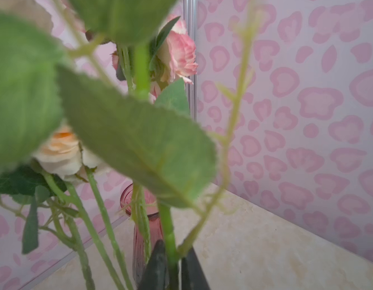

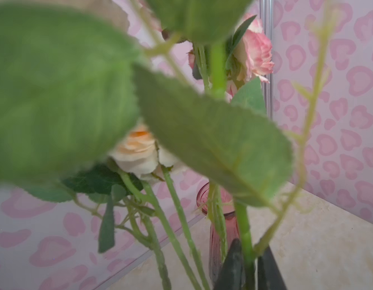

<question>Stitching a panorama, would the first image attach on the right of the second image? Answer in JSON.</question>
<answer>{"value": "yes"}</answer>
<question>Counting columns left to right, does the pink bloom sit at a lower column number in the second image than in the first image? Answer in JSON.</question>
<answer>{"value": "no"}</answer>
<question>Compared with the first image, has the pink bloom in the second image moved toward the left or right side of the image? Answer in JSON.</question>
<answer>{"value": "right"}</answer>
